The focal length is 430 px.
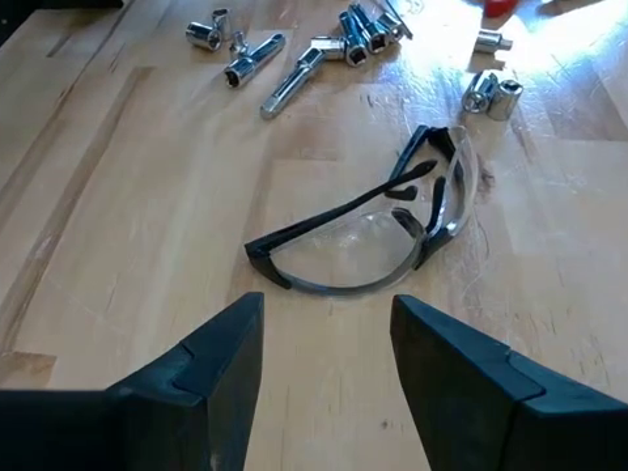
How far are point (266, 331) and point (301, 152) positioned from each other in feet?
0.41

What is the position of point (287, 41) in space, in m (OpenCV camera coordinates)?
(-0.023, -0.163, 0.354)

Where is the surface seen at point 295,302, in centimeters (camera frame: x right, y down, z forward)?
(-1.0, 3.3, 20.8)

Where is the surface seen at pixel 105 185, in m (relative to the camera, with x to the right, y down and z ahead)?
(-0.132, -0.032, 0.257)

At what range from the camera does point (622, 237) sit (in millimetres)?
232

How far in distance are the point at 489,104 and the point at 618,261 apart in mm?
125

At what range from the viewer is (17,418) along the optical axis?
0.03 meters

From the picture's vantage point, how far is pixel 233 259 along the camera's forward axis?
0.22 m

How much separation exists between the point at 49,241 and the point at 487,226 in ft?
0.81

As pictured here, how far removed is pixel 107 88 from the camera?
0.32m

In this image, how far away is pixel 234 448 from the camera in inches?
3.00

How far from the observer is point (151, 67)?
13.20 inches

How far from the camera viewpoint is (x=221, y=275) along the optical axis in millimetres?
217

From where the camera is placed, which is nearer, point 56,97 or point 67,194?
point 67,194

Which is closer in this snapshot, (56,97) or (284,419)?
(284,419)

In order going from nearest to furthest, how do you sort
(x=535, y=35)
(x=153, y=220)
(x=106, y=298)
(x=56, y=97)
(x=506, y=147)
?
(x=106, y=298) < (x=153, y=220) < (x=506, y=147) < (x=56, y=97) < (x=535, y=35)

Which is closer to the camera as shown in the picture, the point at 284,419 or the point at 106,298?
the point at 284,419

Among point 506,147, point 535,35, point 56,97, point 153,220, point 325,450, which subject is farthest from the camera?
point 535,35

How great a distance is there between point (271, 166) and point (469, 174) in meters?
0.12

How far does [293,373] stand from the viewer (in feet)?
0.61

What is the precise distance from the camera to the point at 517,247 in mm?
228

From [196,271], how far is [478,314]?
140mm
